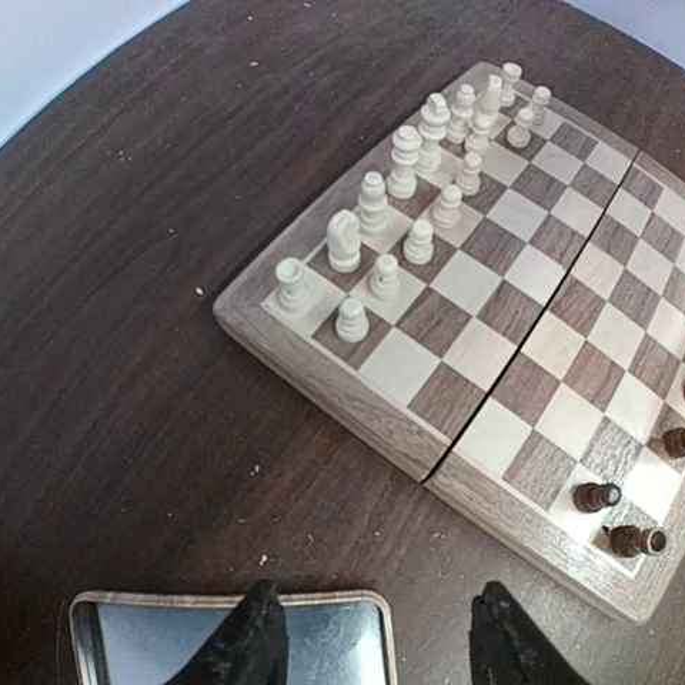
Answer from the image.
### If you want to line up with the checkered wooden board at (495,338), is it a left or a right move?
right

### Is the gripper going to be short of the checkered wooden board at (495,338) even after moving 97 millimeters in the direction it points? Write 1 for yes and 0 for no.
1

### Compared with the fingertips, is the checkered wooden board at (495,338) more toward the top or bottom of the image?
top

